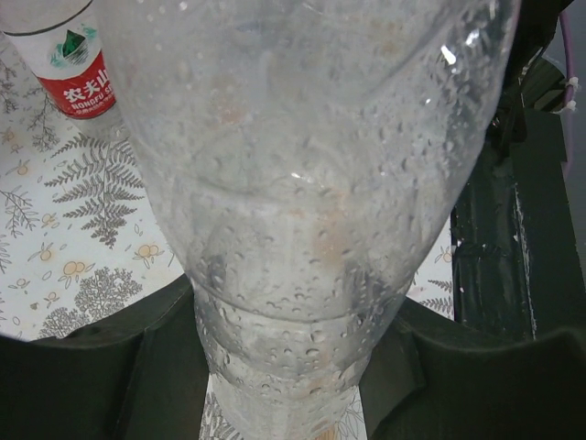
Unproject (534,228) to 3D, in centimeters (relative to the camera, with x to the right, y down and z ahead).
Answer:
(24.1, 0.5, 34.4)

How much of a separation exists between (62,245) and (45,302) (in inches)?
1.90

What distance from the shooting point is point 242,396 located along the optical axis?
0.11m

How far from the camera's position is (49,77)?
0.825ft

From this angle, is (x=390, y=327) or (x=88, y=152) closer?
(x=390, y=327)

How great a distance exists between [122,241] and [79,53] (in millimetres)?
146

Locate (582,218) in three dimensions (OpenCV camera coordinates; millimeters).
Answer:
(297, -5, 355)

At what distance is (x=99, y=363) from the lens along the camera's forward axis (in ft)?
0.18

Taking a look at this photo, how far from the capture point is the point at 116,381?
0.06 m

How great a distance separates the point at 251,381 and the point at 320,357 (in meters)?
0.02

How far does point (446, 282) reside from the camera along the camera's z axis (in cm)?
31.6

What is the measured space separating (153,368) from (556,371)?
0.07 metres

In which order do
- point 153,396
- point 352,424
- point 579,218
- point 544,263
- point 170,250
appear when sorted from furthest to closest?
point 579,218
point 544,263
point 170,250
point 352,424
point 153,396

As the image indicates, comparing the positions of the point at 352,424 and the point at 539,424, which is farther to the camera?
the point at 352,424

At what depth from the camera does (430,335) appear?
76 millimetres

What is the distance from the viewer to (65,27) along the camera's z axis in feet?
0.76

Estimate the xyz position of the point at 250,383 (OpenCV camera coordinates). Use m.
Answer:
(-0.010, 0.043, 0.096)

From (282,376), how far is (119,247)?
0.26 m

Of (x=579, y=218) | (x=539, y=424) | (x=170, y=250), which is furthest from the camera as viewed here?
(x=579, y=218)

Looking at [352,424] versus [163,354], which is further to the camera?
[352,424]

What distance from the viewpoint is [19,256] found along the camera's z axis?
29.3 cm

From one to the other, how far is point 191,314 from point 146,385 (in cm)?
3.1

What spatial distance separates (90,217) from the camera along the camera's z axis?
1.018 feet
